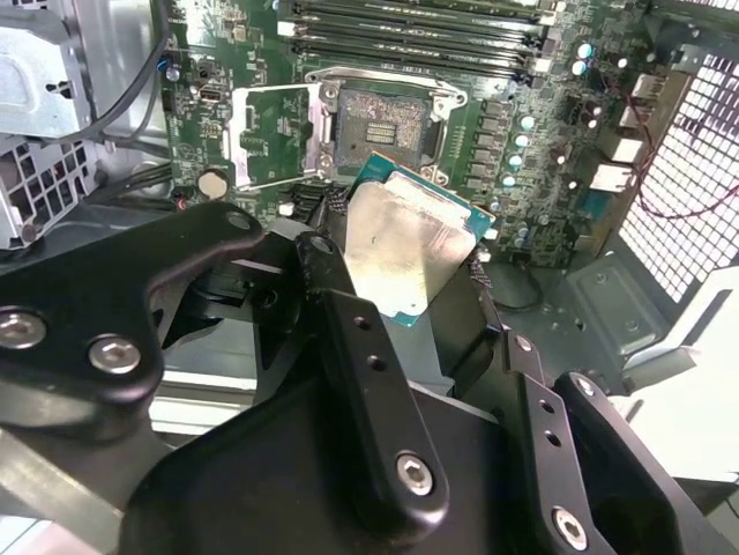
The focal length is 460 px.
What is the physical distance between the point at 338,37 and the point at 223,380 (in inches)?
8.06

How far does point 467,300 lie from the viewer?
0.454 feet

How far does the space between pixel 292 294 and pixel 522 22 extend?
23.9 cm

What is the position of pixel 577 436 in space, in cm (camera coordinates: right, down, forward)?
(4.8, 3.6, 10.3)

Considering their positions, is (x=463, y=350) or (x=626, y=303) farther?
(x=626, y=303)

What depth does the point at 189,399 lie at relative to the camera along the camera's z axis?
9.28 inches

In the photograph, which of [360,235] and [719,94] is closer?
[360,235]

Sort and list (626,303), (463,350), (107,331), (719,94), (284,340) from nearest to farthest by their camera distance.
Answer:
1. (107,331)
2. (284,340)
3. (463,350)
4. (719,94)
5. (626,303)

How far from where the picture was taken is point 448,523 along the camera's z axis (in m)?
0.065

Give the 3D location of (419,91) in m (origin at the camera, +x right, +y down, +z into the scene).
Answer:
(0.033, -0.115, 0.286)

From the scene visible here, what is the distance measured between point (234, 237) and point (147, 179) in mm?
282

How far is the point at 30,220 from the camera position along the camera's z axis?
274 millimetres

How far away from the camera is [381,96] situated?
0.939 ft

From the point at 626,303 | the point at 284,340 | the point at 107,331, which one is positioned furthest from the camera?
the point at 626,303

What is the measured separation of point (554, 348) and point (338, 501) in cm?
26.0

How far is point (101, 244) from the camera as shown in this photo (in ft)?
0.253

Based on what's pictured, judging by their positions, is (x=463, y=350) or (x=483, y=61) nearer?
(x=463, y=350)

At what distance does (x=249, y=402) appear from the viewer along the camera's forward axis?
0.776 feet

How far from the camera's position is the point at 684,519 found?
0.080 meters

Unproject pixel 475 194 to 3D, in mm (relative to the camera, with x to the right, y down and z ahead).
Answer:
(77, -58, 328)

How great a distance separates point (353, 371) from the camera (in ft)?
0.243

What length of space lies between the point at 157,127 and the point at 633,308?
0.329m

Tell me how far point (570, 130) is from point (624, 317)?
0.416 ft
